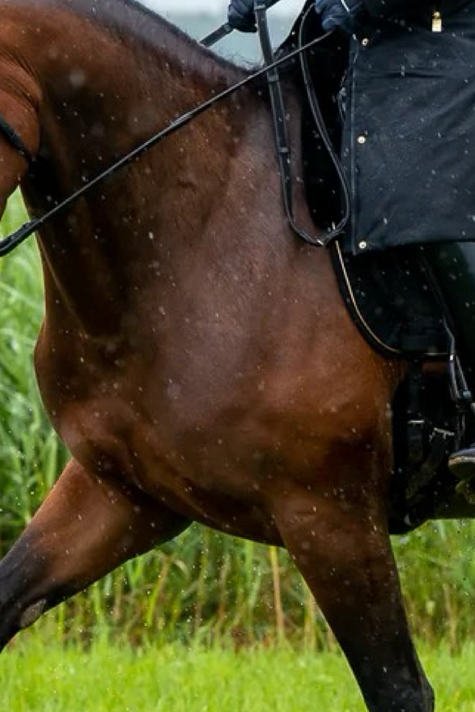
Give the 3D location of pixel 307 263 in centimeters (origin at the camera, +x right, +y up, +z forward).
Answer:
(17, 22, 1055)

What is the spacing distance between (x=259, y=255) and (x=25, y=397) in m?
8.37

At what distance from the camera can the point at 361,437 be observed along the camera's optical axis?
10.5 meters

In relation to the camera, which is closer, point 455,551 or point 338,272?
point 338,272

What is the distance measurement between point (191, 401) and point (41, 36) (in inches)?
36.2

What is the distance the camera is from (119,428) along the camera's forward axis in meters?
10.6

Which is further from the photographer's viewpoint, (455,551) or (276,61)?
(455,551)

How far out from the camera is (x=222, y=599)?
18.3 metres

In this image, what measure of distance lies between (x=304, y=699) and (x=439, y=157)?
5.69 m

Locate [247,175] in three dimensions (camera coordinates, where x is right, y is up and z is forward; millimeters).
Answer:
(23, 433, 10682)

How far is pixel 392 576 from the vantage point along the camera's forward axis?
1073 centimetres

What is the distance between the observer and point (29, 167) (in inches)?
406

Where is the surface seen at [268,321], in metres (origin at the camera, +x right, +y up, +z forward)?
(0.07, 0.08, 10.42)

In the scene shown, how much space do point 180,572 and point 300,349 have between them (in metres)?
8.12

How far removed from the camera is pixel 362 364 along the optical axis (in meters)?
10.5

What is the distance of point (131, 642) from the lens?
18.6m

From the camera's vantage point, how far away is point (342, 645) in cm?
1077

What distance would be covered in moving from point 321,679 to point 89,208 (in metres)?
6.17

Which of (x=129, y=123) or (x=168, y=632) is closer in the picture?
(x=129, y=123)

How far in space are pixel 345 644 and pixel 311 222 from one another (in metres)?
1.03

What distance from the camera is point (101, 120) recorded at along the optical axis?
10.4 m
